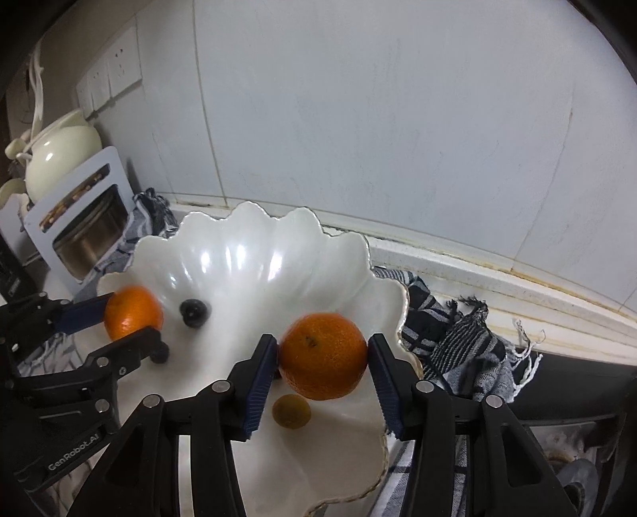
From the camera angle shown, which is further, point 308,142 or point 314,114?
point 308,142

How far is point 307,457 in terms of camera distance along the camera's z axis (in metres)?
0.131

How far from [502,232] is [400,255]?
0.109 m

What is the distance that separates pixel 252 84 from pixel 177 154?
0.494 feet

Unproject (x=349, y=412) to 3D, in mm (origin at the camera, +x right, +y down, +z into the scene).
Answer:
(19, 97, 151)

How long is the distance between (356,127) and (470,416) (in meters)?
0.202

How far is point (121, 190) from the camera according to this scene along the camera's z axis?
10.59 inches

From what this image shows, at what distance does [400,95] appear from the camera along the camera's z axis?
141 mm

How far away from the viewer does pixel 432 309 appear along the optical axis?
21.1 cm

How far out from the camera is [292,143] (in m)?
0.202

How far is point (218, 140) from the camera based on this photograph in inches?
8.66

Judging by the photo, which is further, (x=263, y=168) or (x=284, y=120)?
(x=263, y=168)

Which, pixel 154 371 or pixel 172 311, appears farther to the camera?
pixel 172 311

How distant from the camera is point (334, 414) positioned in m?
0.155

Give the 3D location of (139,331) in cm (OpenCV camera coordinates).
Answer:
(-10.5, 3.3, 10.9)

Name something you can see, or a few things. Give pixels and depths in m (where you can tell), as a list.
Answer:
- checked cloth [458,334]: 0.179 m
- cream teapot [60,151]
- small yellowish fruit [291,412]: 0.148 m

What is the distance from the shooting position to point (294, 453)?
137 millimetres
